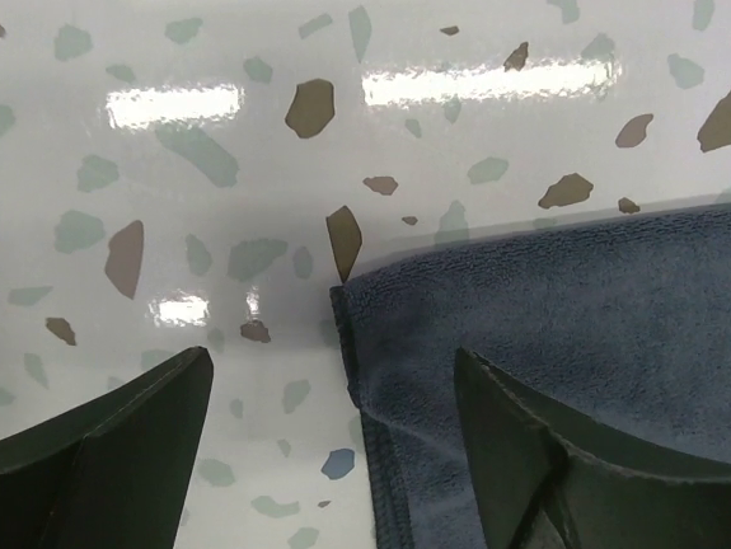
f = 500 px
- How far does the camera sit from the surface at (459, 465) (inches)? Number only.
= 7.8
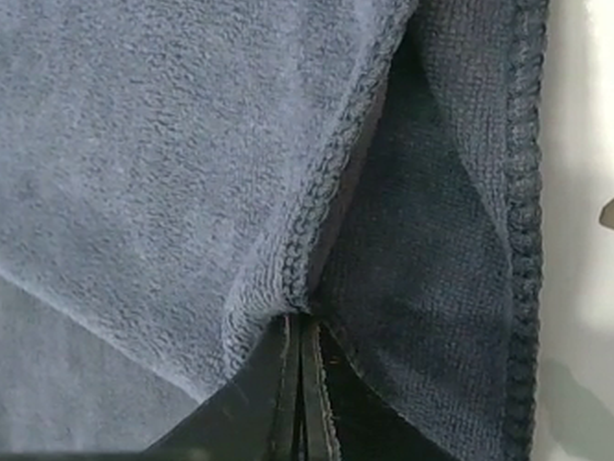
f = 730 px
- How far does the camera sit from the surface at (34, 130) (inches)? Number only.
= 8.0
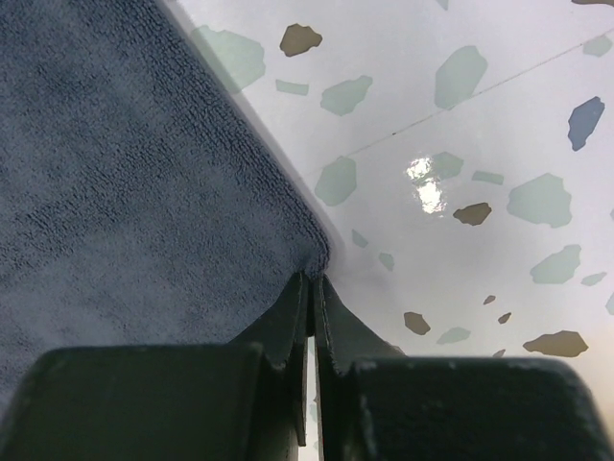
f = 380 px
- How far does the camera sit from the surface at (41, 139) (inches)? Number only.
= 5.3
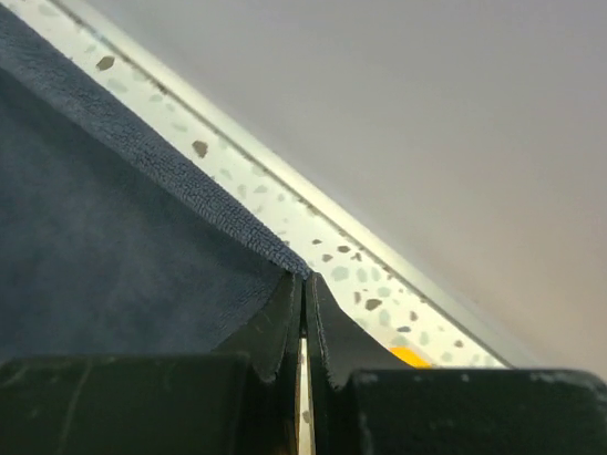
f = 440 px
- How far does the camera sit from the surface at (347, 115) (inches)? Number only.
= 15.4
